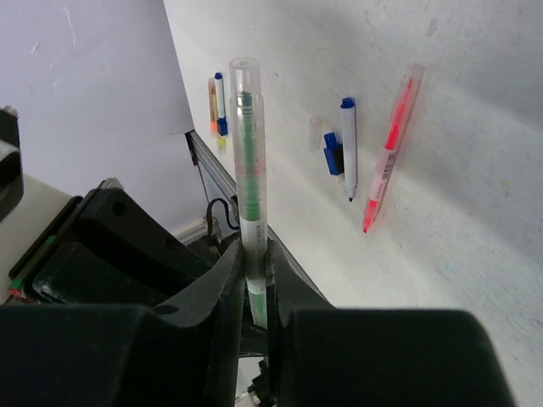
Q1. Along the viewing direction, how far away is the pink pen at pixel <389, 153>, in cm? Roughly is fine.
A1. 21

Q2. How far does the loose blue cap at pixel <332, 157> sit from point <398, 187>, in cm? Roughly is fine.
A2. 6

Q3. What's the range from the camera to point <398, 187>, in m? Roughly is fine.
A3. 0.23

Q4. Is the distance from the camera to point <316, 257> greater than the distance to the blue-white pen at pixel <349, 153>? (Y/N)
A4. Y

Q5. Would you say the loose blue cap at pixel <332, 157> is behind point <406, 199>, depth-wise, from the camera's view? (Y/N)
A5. Y

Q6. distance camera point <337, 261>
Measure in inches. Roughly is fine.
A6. 14

